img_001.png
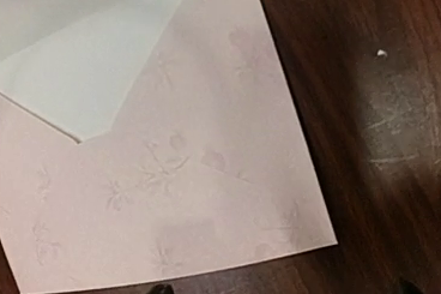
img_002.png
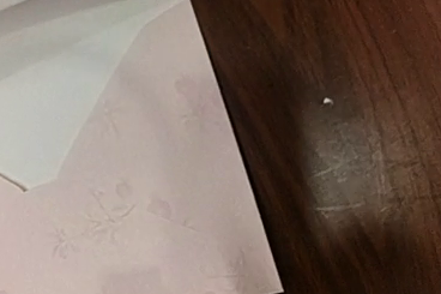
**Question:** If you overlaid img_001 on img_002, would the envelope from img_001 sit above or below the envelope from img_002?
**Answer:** Above.

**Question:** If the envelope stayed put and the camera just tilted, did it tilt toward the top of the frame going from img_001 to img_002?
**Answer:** Yes.

